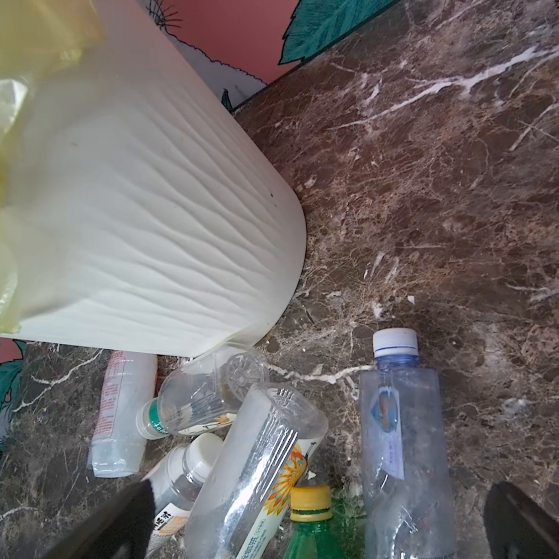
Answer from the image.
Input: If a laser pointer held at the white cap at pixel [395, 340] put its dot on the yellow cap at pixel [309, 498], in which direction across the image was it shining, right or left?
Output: Left
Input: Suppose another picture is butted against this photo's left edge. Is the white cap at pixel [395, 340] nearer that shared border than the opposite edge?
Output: No
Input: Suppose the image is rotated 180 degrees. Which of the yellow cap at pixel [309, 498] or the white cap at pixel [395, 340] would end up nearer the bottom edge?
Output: The white cap
